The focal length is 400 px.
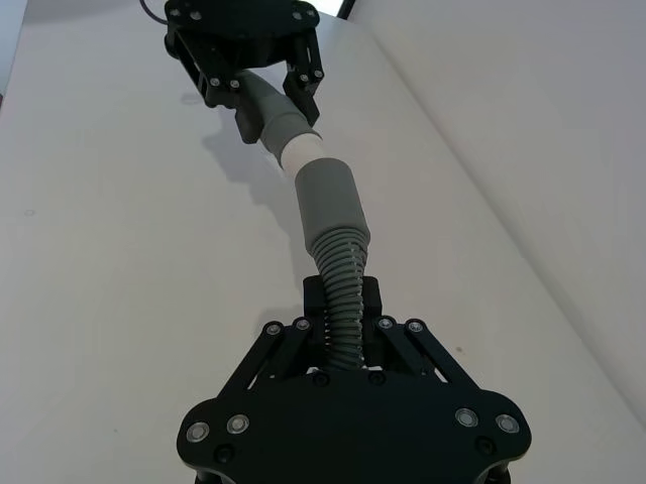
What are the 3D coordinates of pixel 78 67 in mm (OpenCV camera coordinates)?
(-233, -165, 370)

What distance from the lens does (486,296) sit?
0.410 m

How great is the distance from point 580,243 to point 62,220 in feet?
1.691

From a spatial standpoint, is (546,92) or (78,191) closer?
(78,191)

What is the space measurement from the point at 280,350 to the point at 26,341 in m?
0.173

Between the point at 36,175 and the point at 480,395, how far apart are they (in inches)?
12.66

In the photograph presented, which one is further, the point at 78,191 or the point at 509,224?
the point at 509,224

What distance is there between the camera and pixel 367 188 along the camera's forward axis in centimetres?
44.3

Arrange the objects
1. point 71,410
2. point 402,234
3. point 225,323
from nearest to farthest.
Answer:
point 71,410, point 225,323, point 402,234

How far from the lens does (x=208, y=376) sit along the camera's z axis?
0.244m

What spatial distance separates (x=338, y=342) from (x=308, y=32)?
0.189 meters

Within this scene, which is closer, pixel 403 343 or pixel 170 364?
pixel 403 343

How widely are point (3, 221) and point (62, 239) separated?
1.45 inches

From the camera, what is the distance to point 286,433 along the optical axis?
10.4cm

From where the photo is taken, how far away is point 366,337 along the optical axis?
0.501 ft

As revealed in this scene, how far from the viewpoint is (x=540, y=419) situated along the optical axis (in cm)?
32.4

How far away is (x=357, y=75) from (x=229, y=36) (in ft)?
1.413

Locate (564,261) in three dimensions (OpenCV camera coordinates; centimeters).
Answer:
(29.2, 2.4, 48.0)

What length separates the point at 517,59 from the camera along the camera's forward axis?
1.635 feet

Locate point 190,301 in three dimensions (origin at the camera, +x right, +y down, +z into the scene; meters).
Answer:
(-0.092, 0.041, 0.269)

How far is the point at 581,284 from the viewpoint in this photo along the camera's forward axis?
0.461m

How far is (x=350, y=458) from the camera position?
3.81 inches

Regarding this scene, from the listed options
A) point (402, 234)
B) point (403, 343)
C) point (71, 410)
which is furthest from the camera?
point (402, 234)
